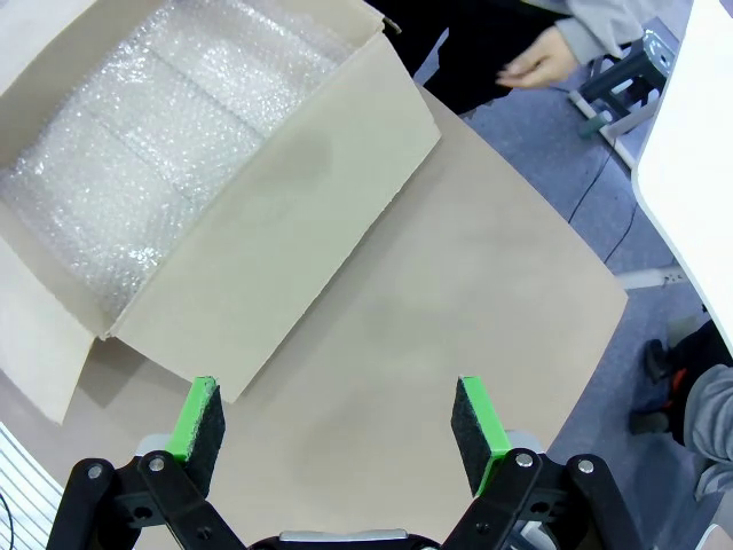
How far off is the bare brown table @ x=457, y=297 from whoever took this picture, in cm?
42.5
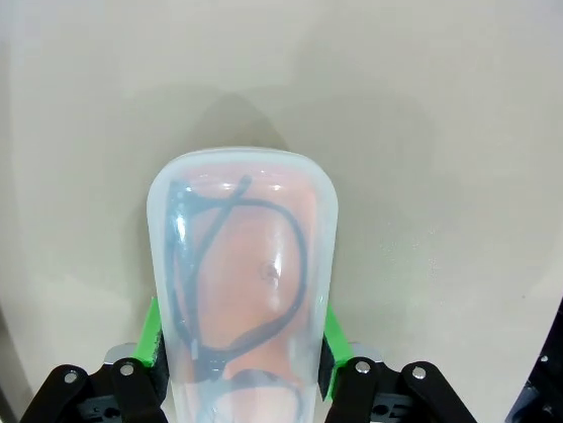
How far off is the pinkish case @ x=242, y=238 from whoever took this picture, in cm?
11.5
